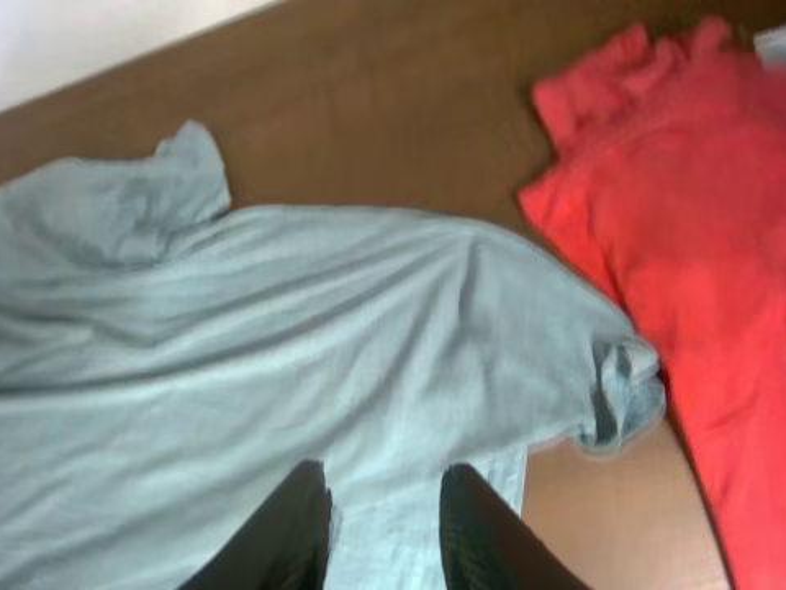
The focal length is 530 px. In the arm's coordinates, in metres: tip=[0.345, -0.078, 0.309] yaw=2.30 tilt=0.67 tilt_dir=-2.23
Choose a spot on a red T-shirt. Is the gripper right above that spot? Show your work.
Red T-shirt: at (719, 202)
Spot straight below the gripper: (443, 436)
Offset right in the image: about 0.208 m
Offset up in the image: about 0.172 m
Image right, in the arm's axes = (cos(yaw), sin(yaw)) = (cos(2.30), sin(2.30)) = (-0.666, 0.746)
Image up, in the arm's axes = (-sin(yaw), cos(yaw)) = (-0.746, -0.666)
Move = offset right * image right + offset up * image up = 0.208 * (-0.666, 0.746) + 0.172 * (-0.746, -0.666) = (-0.267, 0.041) m
Target = tip + move = (0.345, -0.078) + (-0.267, 0.041) = (0.078, -0.037) m
Length of the move = sqrt((-0.267)^2 + 0.041^2) = 0.270 m
Lined up (within 0.02 m)? 0.270 >= 0.02, so no
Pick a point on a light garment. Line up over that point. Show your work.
Light garment: at (144, 344)
Spot straight below the gripper: (443, 436)
Offset right in the image: about -0.251 m
Offset up in the image: about 0.072 m
Image right, in the arm's axes = (cos(yaw), sin(yaw)) = (cos(2.30), sin(2.30)) = (-0.666, 0.746)
Image up, in the arm's axes = (-sin(yaw), cos(yaw)) = (-0.746, -0.666)
Move = offset right * image right + offset up * image up = -0.251 * (-0.666, 0.746) + 0.072 * (-0.746, -0.666) = (0.113, -0.235) m
Target = tip + move = (0.345, -0.078) + (0.113, -0.235) = (0.458, -0.313) m
Length of the move = sqrt(0.113^2 + (-0.235)^2) = 0.261 m
Already lined up (within 0.02 m)? 0.261 >= 0.02, so no
